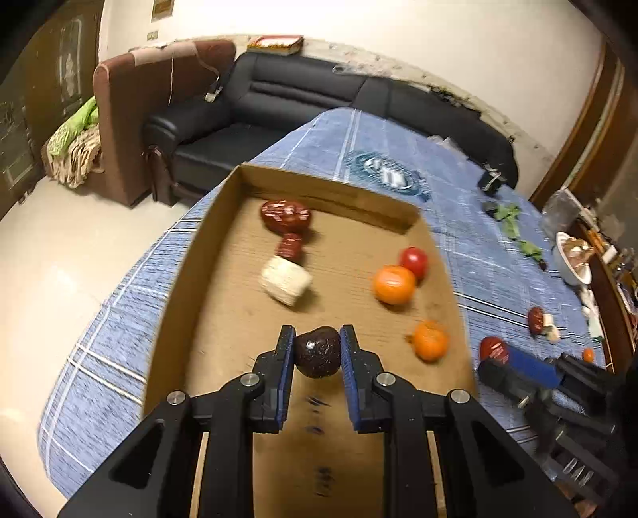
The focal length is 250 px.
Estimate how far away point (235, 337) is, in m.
0.154
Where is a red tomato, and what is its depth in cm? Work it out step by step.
Pixel: (415, 261)
Opposite edges: (403, 249), (426, 274)
Apparent size = √((426 - 403)² + (274 - 249)²) = 34 px
Real size ≈ 3.2 cm
Distance = focal length × real size / apparent size = 250 × 3.2 / 34 = 23.5 cm
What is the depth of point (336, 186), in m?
0.240
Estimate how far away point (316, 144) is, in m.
0.370
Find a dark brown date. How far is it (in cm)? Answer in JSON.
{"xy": [318, 353], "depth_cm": 11.0}
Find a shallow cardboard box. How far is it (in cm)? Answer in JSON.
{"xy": [426, 242], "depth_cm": 23.8}
